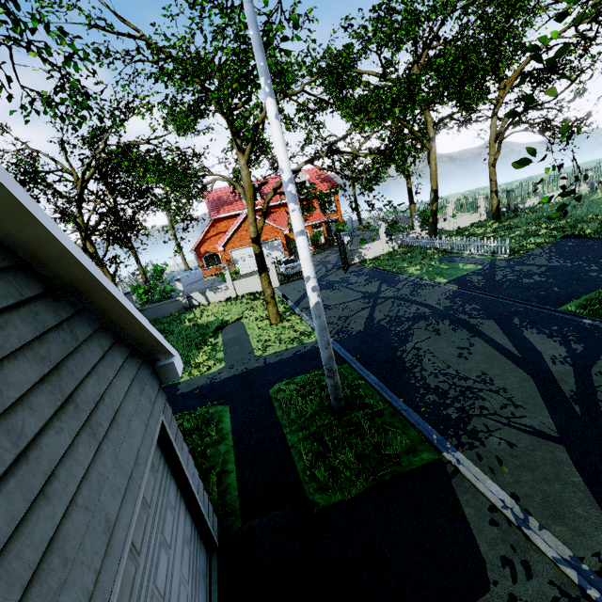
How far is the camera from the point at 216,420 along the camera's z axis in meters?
8.46

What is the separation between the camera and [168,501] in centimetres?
375

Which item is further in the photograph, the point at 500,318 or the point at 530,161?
the point at 500,318

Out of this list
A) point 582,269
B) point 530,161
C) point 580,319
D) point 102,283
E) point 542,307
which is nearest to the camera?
point 102,283

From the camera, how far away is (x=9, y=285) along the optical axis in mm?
2008

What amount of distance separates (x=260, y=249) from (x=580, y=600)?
13063mm

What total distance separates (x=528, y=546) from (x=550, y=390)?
153 inches

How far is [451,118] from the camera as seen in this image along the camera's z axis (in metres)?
27.1

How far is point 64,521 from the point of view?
6.09ft

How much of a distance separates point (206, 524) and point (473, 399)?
6.24m

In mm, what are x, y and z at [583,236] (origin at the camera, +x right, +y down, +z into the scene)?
(16023, -3652, 17062)

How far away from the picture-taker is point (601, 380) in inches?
269

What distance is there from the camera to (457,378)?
8.04 m

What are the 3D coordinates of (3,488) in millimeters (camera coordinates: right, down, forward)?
(-1509, 951, 1525)

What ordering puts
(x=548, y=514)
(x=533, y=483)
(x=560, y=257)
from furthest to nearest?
(x=560, y=257) > (x=533, y=483) > (x=548, y=514)

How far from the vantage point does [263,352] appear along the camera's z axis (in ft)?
39.7

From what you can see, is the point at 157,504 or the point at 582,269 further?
the point at 582,269

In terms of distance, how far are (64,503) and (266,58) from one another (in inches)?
294

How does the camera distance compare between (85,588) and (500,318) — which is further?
(500,318)

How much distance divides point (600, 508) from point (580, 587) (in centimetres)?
132

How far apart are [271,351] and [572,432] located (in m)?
8.98

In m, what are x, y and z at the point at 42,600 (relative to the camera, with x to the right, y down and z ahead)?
(-1.32, 1.54, 1.54)

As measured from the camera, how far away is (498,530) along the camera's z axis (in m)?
4.52
